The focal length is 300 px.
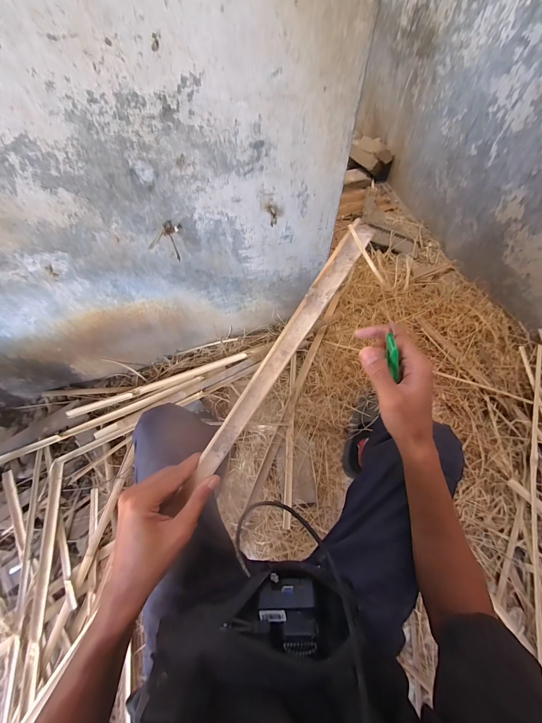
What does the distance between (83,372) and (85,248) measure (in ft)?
1.79

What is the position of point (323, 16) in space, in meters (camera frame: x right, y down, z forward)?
(0.079, -0.520, 0.444)

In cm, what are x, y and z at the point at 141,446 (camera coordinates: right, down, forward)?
(-21.9, 14.2, 50.8)

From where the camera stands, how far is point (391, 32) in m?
1.28

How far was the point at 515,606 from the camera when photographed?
0.78 meters

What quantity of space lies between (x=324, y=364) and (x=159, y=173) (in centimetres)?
72.3

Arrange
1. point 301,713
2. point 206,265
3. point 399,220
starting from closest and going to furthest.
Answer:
point 301,713 < point 206,265 < point 399,220

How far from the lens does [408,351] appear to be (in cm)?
33.3

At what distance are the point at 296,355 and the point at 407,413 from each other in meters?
0.75

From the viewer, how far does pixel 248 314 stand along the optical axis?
3.390ft

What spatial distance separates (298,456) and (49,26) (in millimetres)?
944

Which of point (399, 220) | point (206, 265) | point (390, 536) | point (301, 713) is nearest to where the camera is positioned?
point (301, 713)

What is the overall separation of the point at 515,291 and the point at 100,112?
1.28m

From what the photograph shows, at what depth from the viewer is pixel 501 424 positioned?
36.21 inches

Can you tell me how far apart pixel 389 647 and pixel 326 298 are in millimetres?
535

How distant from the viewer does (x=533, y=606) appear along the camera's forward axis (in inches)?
29.69

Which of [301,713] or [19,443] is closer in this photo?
[301,713]

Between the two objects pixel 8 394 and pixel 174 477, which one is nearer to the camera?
pixel 174 477

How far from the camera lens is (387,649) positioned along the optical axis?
459 millimetres

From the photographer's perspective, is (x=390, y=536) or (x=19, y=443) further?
(x=19, y=443)

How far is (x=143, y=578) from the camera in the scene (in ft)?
0.99

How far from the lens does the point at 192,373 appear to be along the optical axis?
3.455ft

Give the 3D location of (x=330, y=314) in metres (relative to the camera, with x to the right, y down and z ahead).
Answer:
(0.223, -0.179, 1.136)
